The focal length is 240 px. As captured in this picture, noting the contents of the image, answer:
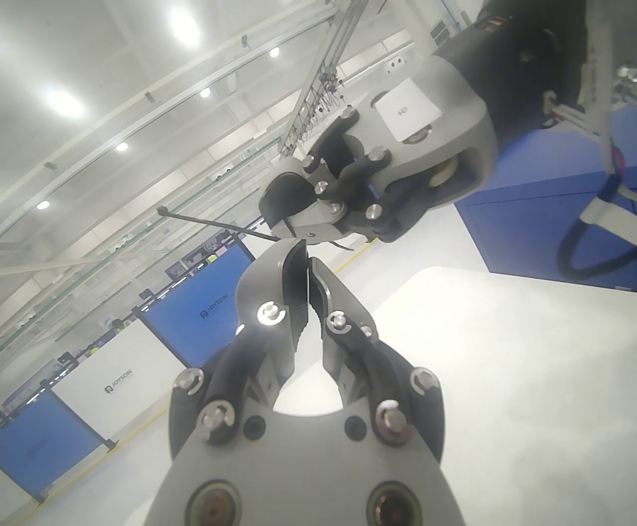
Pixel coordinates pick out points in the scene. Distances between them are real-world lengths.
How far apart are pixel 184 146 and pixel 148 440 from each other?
5507mm

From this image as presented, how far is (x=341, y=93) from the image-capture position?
5.555m

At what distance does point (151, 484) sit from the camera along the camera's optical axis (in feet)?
5.734

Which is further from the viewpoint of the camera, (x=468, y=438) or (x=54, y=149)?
(x=54, y=149)

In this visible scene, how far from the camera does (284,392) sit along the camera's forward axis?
567 mm

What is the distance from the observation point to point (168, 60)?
127.65 inches

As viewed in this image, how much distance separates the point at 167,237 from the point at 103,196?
4.989 ft

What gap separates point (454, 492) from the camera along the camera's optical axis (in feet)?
0.765

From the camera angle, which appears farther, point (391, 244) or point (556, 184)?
point (391, 244)

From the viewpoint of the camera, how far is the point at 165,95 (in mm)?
3476

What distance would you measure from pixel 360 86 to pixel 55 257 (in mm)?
8006

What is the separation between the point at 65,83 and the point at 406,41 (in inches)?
268.13

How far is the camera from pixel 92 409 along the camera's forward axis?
2788mm

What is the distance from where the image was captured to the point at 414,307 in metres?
0.536

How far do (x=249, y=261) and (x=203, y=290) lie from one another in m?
0.654

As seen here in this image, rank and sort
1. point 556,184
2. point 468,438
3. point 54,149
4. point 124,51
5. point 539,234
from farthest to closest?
point 54,149
point 124,51
point 539,234
point 556,184
point 468,438

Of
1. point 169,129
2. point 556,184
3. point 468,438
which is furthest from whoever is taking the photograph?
point 169,129

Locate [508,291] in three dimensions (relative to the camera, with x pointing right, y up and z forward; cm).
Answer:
(35.3, -5.0, 40.8)

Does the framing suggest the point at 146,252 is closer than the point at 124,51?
No

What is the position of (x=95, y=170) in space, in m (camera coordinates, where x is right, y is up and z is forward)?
(-4.292, 1.846, 4.529)

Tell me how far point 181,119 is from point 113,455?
19.088 ft

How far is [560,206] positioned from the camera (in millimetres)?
353

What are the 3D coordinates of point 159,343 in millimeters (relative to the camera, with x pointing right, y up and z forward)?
(-1858, -1007, 2892)
